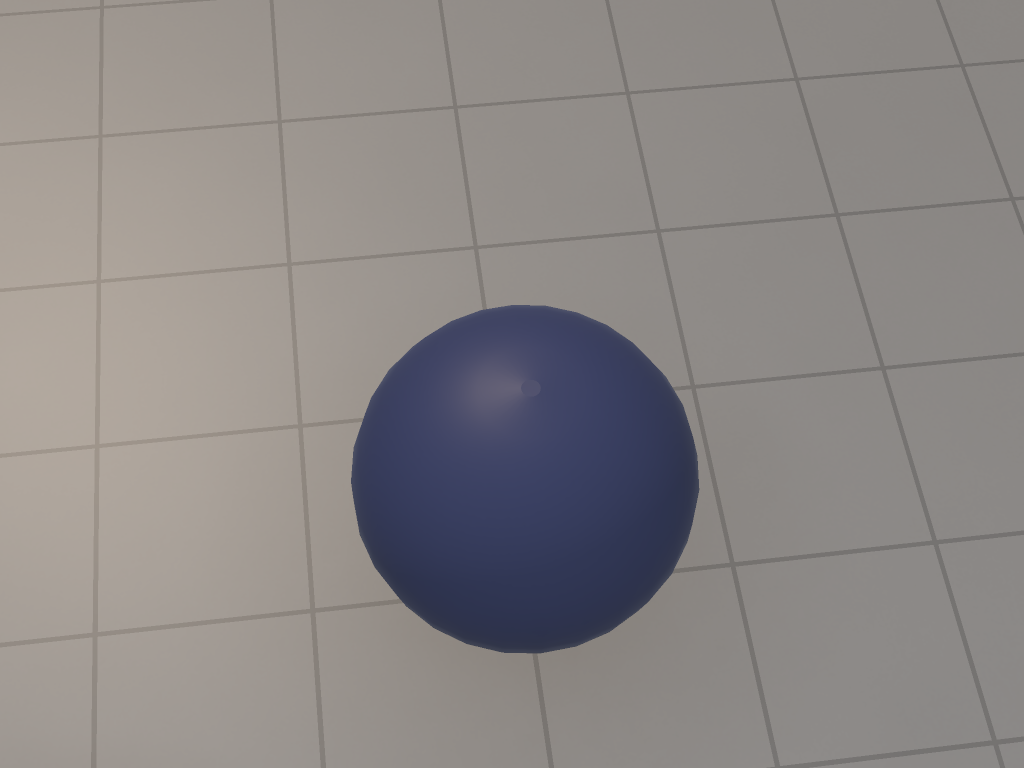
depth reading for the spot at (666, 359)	30.1 cm.
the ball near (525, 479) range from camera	22.6 cm.
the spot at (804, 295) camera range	31.0 cm.
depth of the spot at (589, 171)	32.5 cm.
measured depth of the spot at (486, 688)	26.5 cm.
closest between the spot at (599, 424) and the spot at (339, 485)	The spot at (599, 424).
